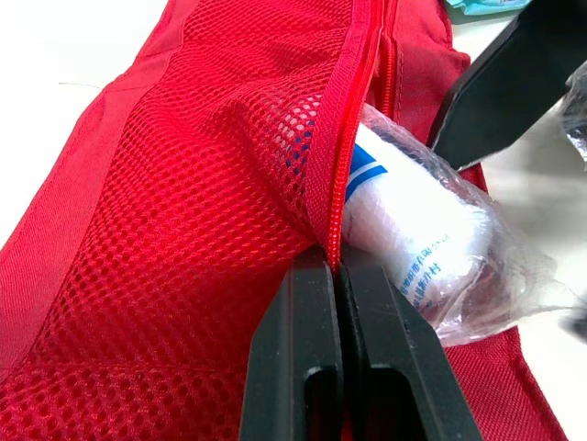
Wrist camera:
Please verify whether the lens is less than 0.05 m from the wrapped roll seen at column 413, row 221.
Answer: No.
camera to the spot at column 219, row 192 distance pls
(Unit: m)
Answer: The camera is 0.112 m from the spot at column 219, row 192.
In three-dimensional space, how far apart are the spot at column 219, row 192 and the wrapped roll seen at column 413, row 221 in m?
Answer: My estimate is 0.058 m.
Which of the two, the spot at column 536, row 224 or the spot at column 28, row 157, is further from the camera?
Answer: The spot at column 28, row 157 is the more distant one.
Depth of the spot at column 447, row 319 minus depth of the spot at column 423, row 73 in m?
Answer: Around -0.074 m, I think.
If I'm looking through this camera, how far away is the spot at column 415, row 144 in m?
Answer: Maybe 0.101 m.
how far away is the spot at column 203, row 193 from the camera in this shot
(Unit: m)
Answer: I'd estimate 0.111 m.
